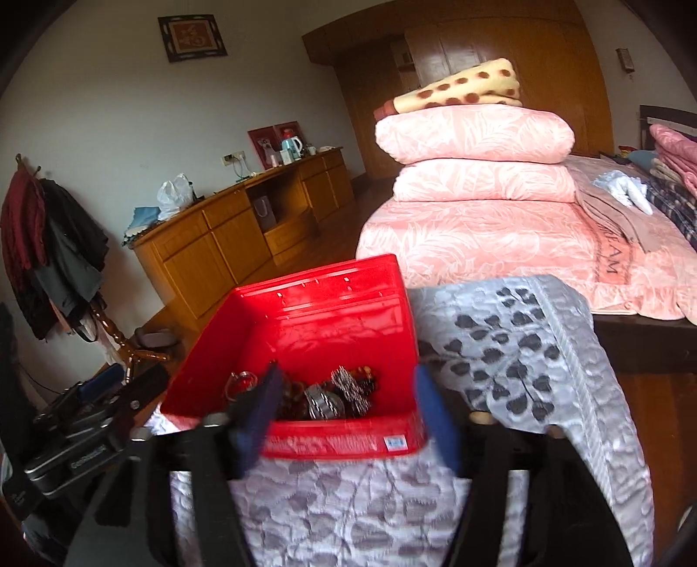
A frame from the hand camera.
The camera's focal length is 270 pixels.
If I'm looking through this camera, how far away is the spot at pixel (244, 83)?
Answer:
It's roughly 1907 millimeters from the lens.
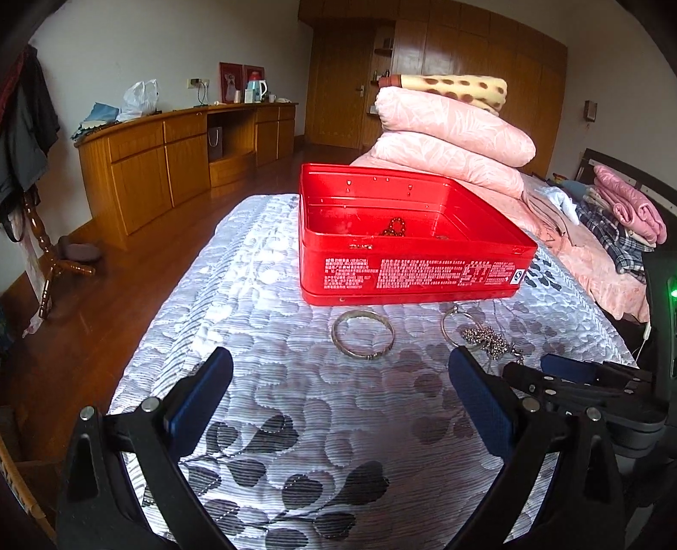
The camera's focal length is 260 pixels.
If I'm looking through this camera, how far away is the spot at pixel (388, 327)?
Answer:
It's roughly 210 millimeters from the lens.
